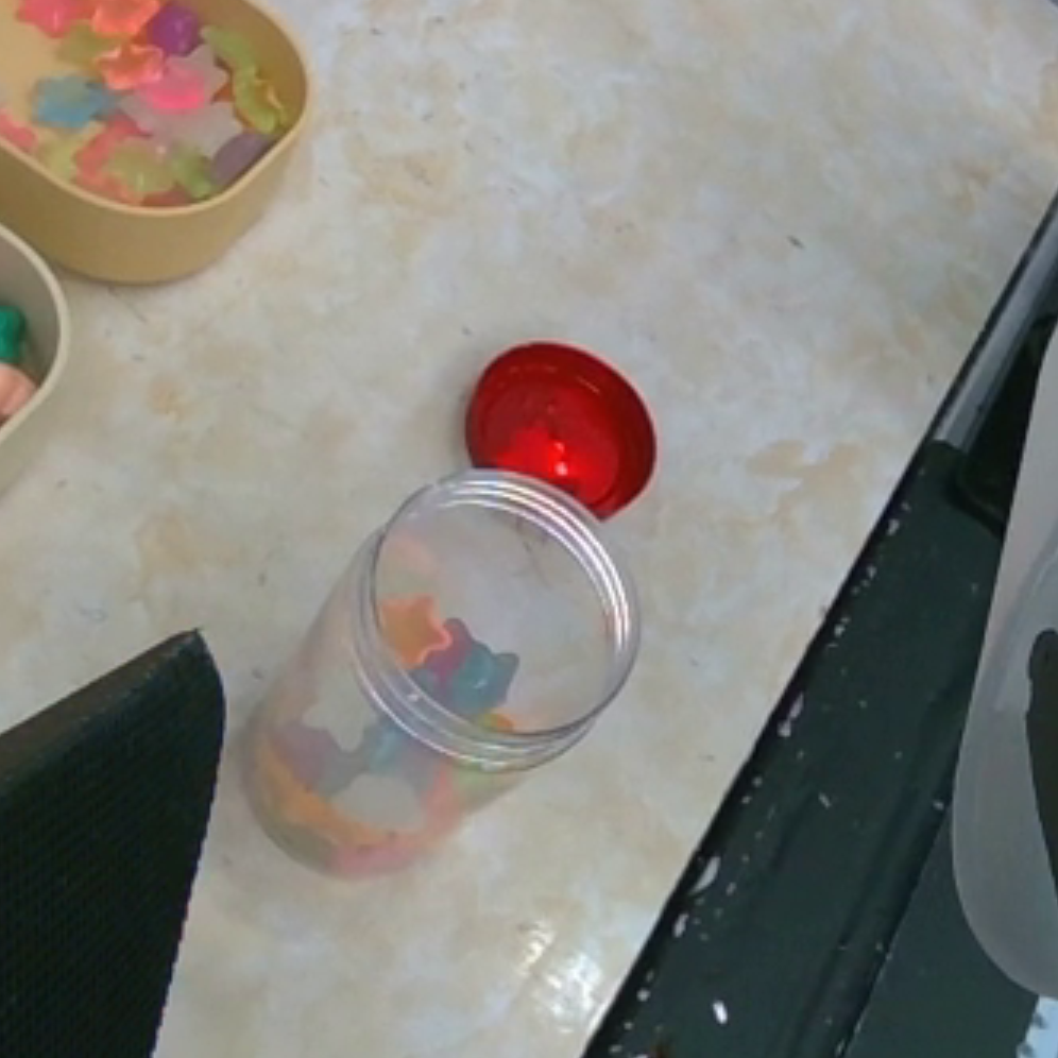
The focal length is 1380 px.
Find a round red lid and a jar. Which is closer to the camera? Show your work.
Round red lid: at (556, 412), depth ≈ 46.2 cm
Jar: at (463, 664), depth ≈ 29.4 cm
Depths: 29.4 < 46.2
Answer: jar
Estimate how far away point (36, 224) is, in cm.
39.5
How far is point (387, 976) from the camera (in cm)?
36.1
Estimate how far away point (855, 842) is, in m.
0.439
